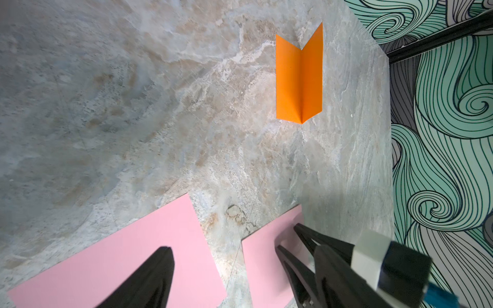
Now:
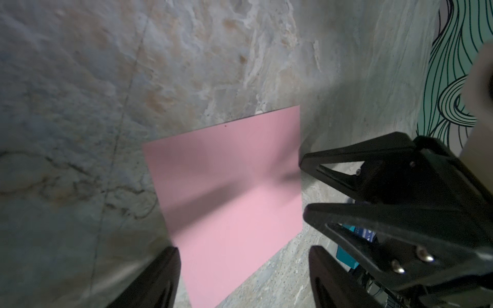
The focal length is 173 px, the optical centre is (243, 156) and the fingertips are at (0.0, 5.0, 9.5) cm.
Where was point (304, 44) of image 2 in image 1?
[313, 173]
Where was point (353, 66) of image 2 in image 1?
[338, 181]
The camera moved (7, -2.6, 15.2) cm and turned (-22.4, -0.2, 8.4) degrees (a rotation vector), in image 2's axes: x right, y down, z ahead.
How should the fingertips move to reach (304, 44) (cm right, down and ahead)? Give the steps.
In image 1: (313, 173)
Lens distortion: small, but non-square pixels can throw off triangulation
Estimated depth ≈ 13.5 cm
Right of the camera ≈ 4.8 cm
Down from the camera ≈ -8.2 cm
From the fingertips = (right, down, depth) - fingertips = (4.8, -8.2, 13.5) - (0.0, 5.0, 9.5) = (4.8, -13.2, 4.0) cm
Between the fingers? no
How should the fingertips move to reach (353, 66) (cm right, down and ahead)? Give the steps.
In image 1: (338, 181)
Lens distortion: small, but non-square pixels can throw off triangulation
Estimated depth ≈ 18.8 cm
Right of the camera ≈ 12.0 cm
Down from the camera ≈ -9.2 cm
From the fingertips = (right, down, depth) - fingertips = (12.0, -9.2, 18.8) - (0.0, 5.0, 9.5) = (12.0, -14.2, 9.3) cm
Between the fingers? no
